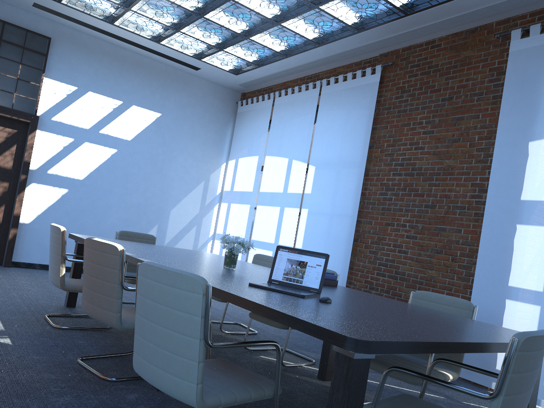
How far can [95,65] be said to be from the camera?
26.3ft

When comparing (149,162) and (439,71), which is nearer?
(439,71)

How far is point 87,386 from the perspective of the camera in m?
3.01

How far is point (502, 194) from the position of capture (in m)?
4.89

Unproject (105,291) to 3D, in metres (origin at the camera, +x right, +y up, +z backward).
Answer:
(-1.12, -0.46, -3.18)

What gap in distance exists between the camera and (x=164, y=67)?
8.72m

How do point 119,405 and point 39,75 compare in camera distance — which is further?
point 39,75

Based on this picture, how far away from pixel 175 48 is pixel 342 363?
7.23 metres

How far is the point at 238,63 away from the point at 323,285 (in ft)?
17.5

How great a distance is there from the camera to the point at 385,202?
6.22 metres

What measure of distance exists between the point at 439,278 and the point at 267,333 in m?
2.12

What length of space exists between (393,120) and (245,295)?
462cm

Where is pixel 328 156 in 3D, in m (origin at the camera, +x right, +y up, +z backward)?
(0.86, 1.00, -7.15)

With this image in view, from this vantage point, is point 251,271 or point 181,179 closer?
point 251,271

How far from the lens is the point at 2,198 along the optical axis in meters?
7.38

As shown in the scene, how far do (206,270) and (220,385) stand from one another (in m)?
1.39

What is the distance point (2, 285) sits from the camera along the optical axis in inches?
231

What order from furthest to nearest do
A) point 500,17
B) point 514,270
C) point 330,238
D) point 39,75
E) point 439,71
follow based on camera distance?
point 39,75
point 330,238
point 439,71
point 500,17
point 514,270

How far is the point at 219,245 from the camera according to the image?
9307 millimetres

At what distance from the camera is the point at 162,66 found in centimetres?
869

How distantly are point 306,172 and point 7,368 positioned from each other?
6.09 m

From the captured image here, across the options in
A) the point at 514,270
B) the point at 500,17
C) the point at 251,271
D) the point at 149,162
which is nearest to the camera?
the point at 251,271

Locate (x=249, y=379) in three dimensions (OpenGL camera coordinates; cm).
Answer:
(-11, -80, -239)
